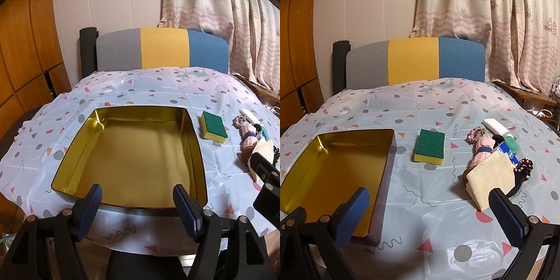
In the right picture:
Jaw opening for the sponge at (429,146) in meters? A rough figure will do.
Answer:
0.07
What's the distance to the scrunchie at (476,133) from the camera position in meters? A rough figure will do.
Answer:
0.43
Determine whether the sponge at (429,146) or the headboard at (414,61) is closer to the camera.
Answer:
sponge
